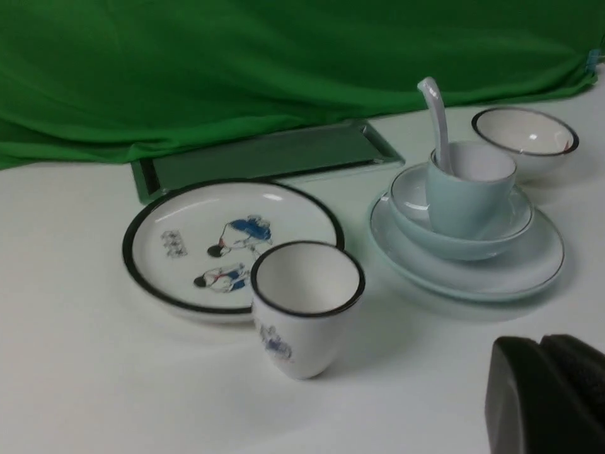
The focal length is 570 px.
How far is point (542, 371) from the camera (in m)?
0.100
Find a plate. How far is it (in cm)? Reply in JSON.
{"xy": [199, 235], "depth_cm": 52.3}
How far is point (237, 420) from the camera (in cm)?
37.7
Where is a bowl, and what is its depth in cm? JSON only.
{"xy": [521, 130], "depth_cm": 66.3}
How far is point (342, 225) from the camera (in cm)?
55.9
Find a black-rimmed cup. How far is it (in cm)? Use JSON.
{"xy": [308, 281], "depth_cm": 41.4}
